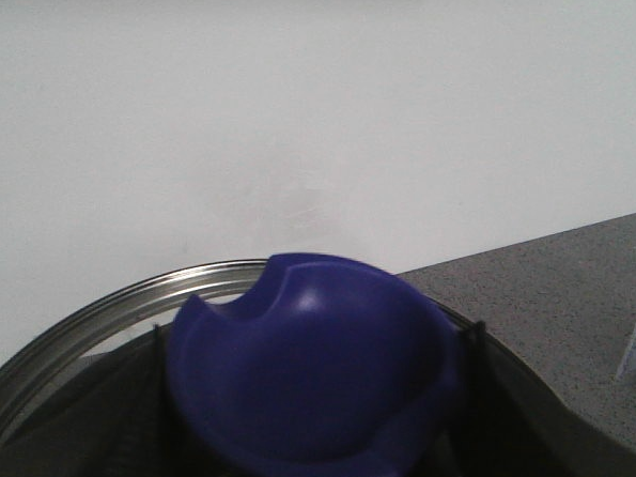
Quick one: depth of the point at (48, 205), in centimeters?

31.4

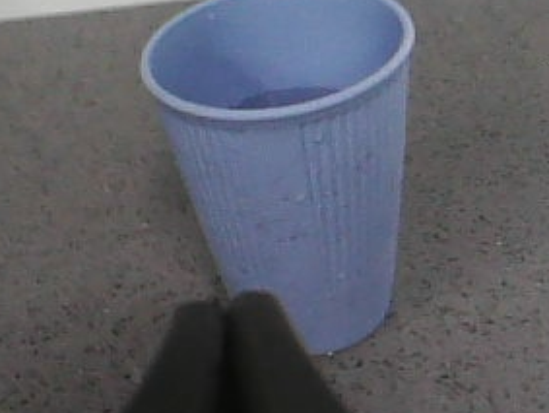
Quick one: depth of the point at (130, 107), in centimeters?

46.8

